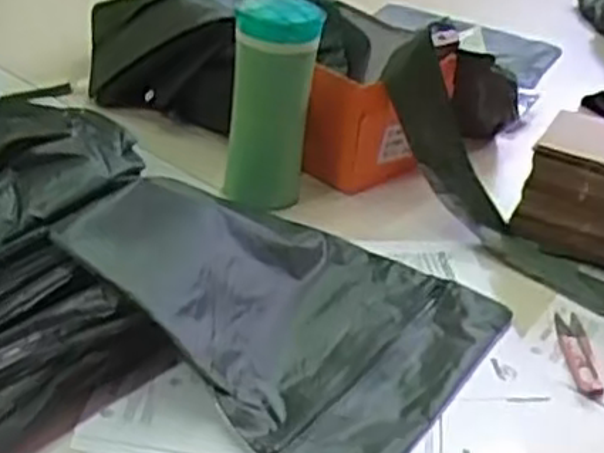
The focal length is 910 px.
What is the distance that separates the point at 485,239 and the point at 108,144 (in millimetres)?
355

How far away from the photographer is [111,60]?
102.5 centimetres

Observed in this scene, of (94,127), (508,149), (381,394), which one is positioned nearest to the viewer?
(381,394)

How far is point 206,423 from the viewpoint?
605 millimetres

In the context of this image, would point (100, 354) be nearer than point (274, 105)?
Yes

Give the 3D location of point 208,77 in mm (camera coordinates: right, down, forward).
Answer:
(-95, -152, 929)

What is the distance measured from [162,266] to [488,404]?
0.253 meters

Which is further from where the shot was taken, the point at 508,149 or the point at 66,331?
the point at 508,149

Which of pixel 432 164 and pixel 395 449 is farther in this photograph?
pixel 432 164

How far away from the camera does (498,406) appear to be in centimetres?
65.9

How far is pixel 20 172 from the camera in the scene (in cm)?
70.1

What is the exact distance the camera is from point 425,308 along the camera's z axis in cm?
75.0

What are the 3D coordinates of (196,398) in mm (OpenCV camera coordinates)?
(-73, 119, 631)

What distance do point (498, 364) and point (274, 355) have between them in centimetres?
17.4

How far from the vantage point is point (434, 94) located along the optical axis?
0.864 meters

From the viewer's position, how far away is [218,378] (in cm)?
61.2

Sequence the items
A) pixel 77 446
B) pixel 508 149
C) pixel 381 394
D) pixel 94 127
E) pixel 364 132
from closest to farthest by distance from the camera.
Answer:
pixel 77 446, pixel 381 394, pixel 94 127, pixel 364 132, pixel 508 149

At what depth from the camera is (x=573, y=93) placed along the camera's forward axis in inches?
55.11

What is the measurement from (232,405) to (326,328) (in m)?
0.125

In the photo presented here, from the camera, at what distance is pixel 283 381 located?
2.140 feet

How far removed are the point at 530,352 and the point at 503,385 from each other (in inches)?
2.15

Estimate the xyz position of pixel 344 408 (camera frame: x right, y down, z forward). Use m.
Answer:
(0.030, 0.126, 0.632)

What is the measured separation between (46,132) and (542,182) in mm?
451
